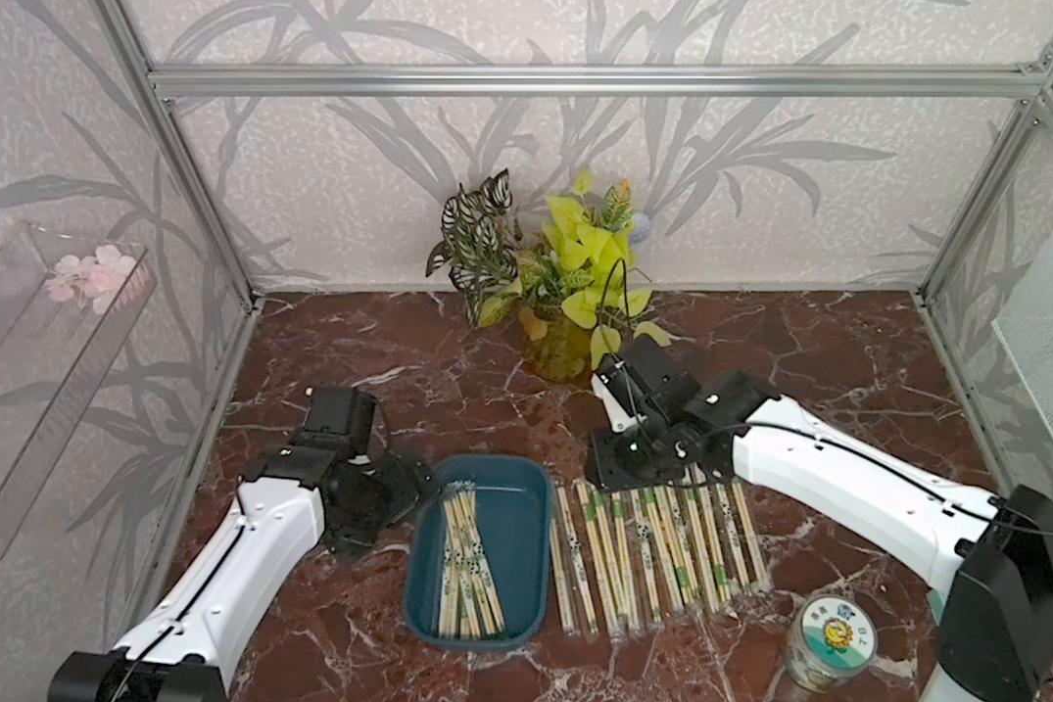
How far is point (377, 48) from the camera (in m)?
0.945
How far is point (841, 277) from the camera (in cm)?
127.3
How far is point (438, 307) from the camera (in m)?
1.211
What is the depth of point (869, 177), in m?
1.113
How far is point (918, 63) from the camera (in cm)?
97.1
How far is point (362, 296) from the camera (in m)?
1.261
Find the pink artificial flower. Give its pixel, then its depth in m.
(107, 279), 0.773 m
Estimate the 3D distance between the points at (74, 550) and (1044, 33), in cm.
136.1
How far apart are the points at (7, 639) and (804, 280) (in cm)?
121.0
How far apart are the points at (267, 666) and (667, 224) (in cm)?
84.6
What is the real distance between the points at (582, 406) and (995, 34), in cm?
74.3
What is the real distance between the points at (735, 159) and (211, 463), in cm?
88.3
